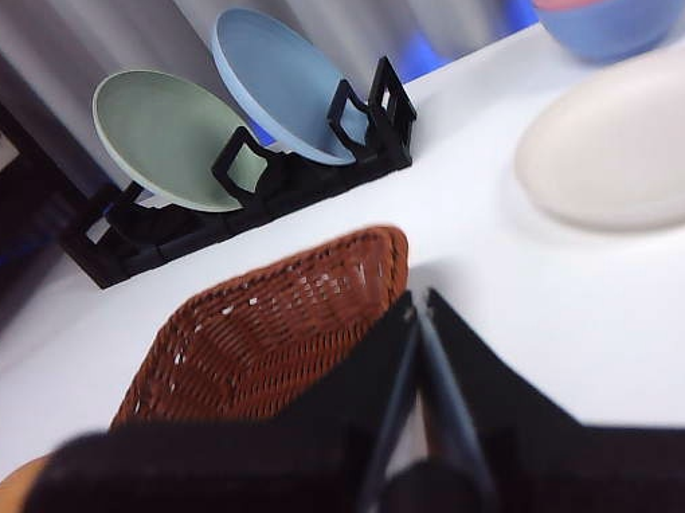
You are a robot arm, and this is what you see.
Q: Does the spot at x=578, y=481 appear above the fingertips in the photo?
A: No.
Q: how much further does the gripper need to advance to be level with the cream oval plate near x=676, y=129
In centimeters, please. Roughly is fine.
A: 33 centimeters.
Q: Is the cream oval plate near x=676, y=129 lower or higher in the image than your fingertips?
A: Higher.
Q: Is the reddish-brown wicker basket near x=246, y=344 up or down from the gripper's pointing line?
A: Down.
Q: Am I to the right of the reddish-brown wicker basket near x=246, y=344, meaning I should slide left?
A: Yes.
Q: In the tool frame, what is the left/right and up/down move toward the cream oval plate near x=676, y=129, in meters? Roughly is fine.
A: 0.19 meters to the right / 0.05 meters down.
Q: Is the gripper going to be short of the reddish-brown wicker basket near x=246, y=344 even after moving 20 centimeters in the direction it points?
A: Yes.
